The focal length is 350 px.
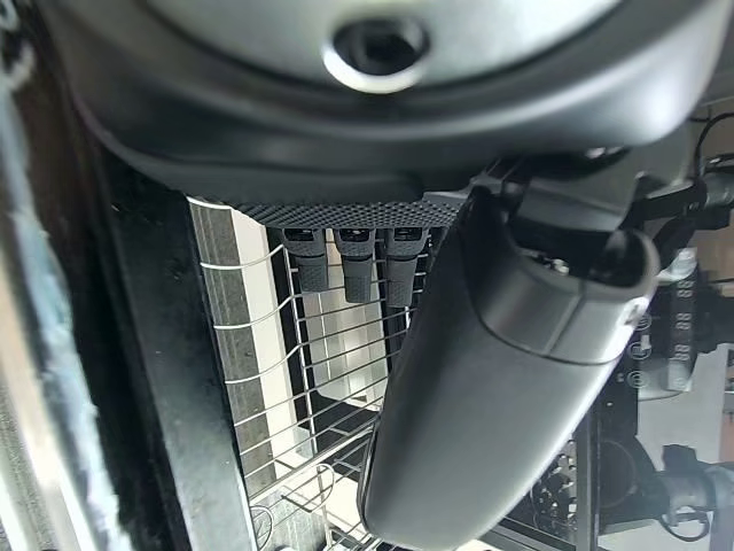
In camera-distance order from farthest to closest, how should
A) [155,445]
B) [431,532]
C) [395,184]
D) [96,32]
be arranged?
[155,445]
[431,532]
[395,184]
[96,32]

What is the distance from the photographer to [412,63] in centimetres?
4.6

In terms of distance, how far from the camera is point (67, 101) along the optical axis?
90mm

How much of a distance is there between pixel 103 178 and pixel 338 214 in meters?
0.068

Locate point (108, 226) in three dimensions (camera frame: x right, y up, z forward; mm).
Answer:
(-79, 18, 100)

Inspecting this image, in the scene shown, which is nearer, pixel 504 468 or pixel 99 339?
pixel 504 468

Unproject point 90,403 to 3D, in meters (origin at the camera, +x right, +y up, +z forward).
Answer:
(-0.088, -0.034, 0.104)

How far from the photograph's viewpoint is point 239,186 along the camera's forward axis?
6.4 cm

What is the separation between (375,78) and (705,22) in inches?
1.59

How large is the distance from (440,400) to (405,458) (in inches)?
0.77

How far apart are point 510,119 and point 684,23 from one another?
2.1 centimetres

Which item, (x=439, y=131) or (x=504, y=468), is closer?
(x=439, y=131)

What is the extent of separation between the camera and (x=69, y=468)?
102 mm

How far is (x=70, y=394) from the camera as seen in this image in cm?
10.1

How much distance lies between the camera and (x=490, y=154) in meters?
0.055

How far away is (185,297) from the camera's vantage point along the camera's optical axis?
112mm

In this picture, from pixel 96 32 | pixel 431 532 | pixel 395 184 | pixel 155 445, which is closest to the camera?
pixel 96 32

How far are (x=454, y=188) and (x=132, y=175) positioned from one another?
96 mm

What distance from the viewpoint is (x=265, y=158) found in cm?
5.7

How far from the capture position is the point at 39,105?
0.089 metres

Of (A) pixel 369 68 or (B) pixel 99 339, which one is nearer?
(A) pixel 369 68

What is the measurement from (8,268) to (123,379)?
0.138ft

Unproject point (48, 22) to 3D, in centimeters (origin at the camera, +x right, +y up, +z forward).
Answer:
(-4.2, 3.3, 4.2)
